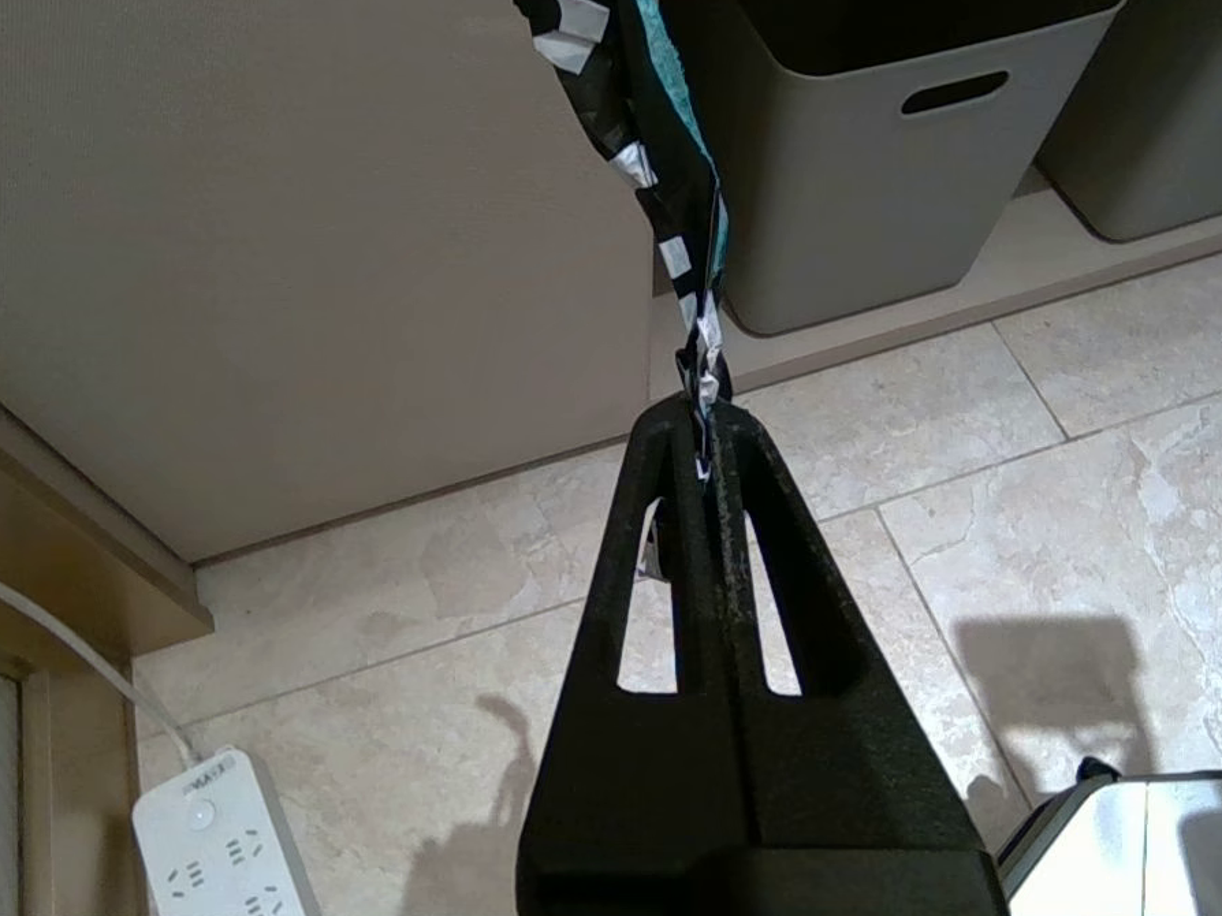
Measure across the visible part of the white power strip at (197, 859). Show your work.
Real size ≈ 9.4 cm
Endpoints: (148, 877), (284, 828)
Apparent size = √((284 − 148)² + (877 − 828)²) = 145 px
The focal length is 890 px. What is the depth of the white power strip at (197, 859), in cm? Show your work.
Distance = focal length × real size ÷ apparent size = 890 × 9.4 ÷ 145 = 57.7 cm
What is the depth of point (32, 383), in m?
0.494
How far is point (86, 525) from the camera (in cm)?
55.0
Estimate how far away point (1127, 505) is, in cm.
75.4
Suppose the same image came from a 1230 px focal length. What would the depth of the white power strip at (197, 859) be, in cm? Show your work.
Distance = focal length × real size ÷ apparent size = 1230 × 9.4 ÷ 145 = 79.7 cm
